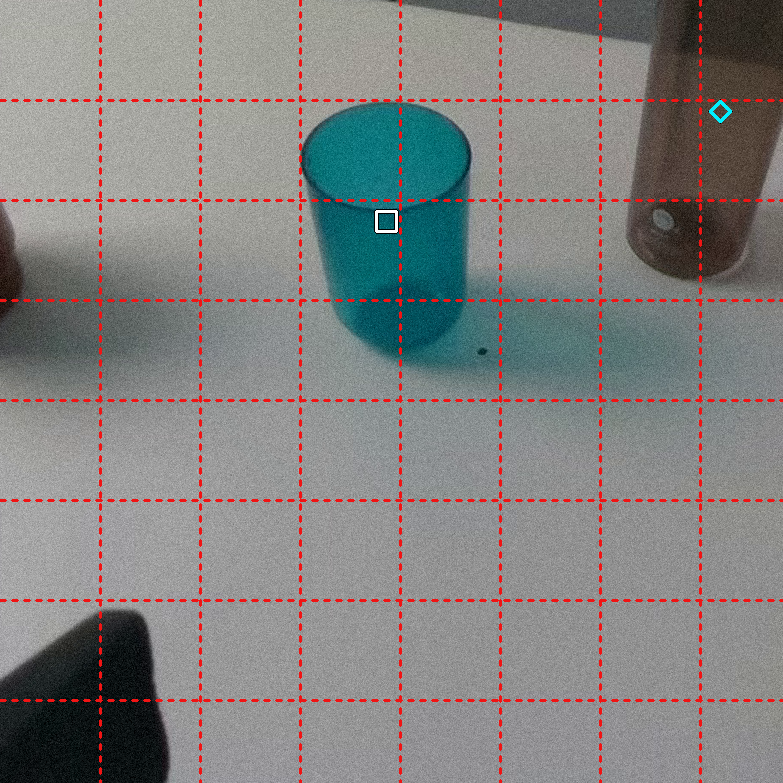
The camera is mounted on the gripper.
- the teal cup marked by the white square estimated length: 111 mm
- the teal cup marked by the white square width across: 64 mm
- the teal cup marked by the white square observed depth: 412 mm
